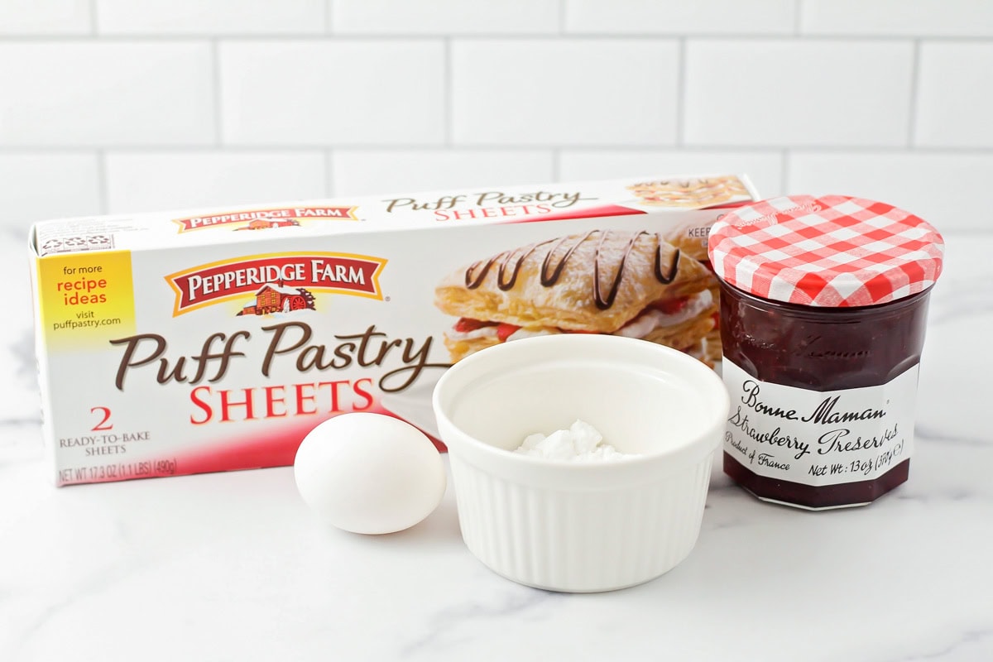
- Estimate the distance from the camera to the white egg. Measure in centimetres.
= 59.7
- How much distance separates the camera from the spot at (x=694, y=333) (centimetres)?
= 68.2
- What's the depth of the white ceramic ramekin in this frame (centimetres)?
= 56.9
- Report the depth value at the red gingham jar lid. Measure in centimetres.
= 61.4
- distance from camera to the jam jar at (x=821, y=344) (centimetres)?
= 59.6
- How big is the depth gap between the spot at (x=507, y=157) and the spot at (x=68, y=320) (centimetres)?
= 22.8
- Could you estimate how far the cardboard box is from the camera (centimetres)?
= 64.8
